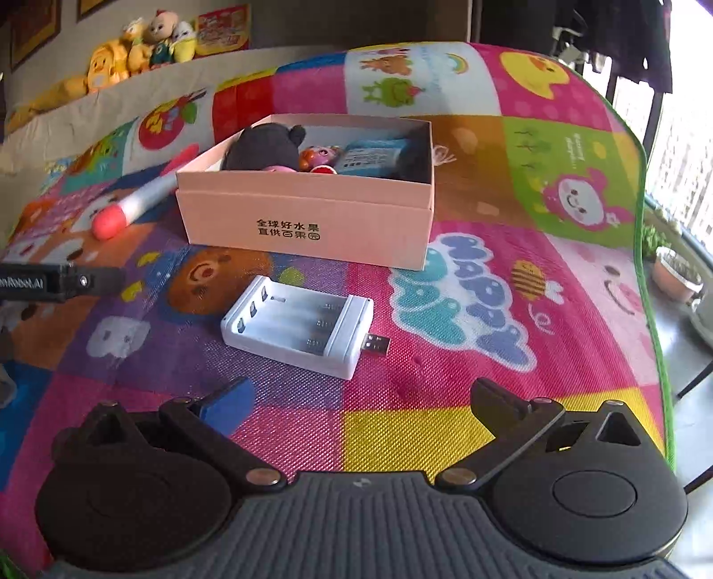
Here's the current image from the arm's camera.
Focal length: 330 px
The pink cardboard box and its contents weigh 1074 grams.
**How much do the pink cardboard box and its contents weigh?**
The box and its contents weigh 1074 grams.

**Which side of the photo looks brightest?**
The right side.

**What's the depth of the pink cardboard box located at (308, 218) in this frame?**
Roughly 8.9 inches

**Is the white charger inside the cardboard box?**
No, it's on the mat.

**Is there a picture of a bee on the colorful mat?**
Yes, there is.

